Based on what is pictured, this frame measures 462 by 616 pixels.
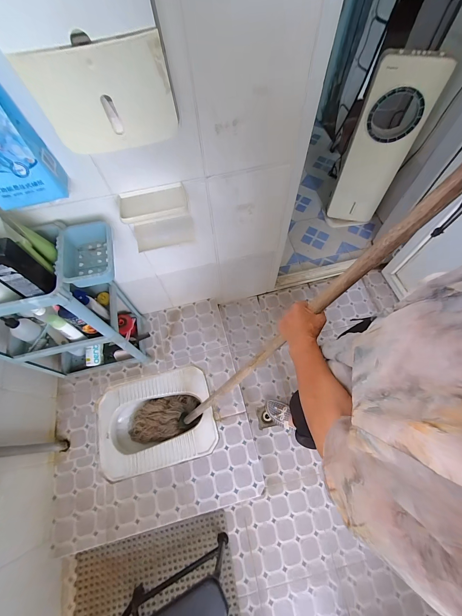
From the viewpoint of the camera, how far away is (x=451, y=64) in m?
0.963

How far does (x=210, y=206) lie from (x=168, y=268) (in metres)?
0.333

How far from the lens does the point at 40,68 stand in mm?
364

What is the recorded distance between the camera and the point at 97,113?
1.406 feet

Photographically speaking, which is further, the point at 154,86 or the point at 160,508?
the point at 160,508

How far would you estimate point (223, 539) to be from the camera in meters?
1.001

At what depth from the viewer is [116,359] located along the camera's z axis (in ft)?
3.916

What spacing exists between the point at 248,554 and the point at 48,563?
72.2 centimetres

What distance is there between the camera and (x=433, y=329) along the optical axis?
9.06 inches

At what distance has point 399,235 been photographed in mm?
402

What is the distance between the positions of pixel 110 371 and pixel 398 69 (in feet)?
5.611

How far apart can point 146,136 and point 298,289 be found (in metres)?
1.114

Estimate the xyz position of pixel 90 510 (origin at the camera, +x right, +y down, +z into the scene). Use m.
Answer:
(-0.535, 0.774, 0.989)

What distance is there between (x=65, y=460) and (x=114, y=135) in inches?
47.50

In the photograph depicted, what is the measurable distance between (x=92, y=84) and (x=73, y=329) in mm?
706

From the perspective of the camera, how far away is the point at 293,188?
82.0 centimetres

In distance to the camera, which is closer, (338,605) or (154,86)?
(154,86)

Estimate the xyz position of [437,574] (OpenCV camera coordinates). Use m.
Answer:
(0.114, 0.147, 0.139)

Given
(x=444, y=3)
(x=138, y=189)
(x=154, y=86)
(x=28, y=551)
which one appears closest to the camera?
(x=154, y=86)

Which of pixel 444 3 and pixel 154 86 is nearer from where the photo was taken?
pixel 154 86

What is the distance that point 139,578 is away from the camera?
0.970 metres

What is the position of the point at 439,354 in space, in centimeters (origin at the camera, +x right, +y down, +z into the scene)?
(17.1, 3.8, 21.0)

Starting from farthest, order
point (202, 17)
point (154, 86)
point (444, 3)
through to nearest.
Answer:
point (444, 3)
point (202, 17)
point (154, 86)
